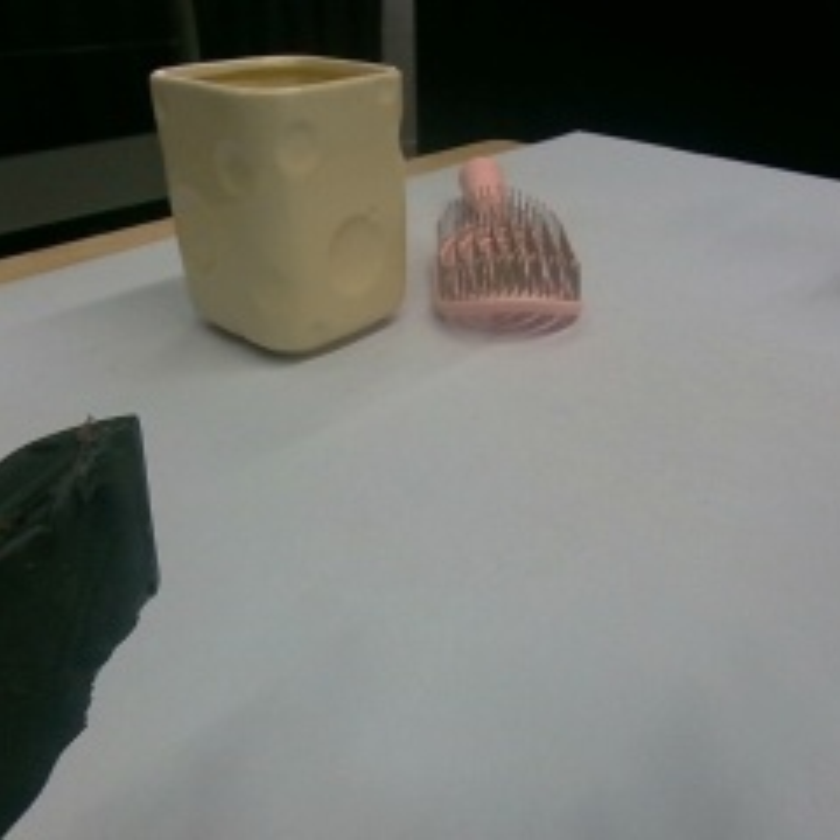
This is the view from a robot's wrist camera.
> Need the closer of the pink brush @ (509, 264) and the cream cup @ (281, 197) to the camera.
cream cup
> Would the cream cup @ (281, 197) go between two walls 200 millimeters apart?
yes
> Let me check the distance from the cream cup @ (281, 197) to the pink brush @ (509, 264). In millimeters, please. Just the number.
114
